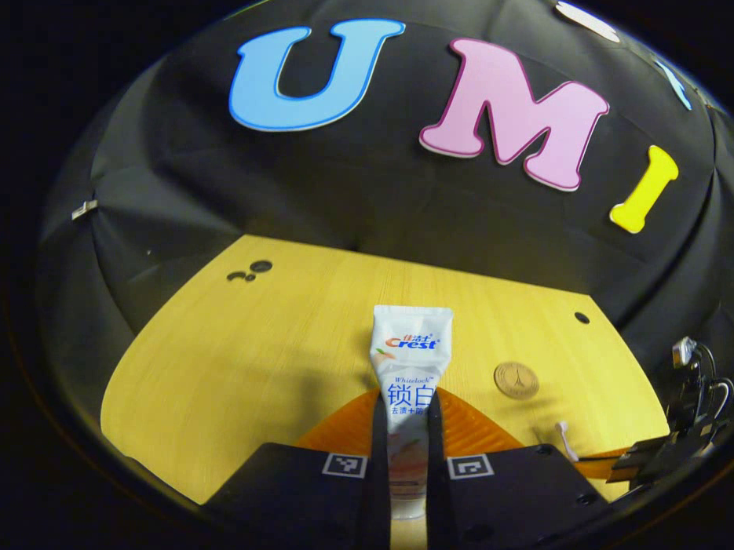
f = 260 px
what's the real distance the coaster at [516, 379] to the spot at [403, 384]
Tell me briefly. Close to 342 mm.
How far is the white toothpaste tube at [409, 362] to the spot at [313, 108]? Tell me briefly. About 467 mm apart.
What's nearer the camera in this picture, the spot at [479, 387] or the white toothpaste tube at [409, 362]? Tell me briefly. The white toothpaste tube at [409, 362].
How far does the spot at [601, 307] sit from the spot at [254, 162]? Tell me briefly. I'd say 1125 mm.
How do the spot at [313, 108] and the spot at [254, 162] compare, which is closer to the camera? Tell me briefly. the spot at [313, 108]
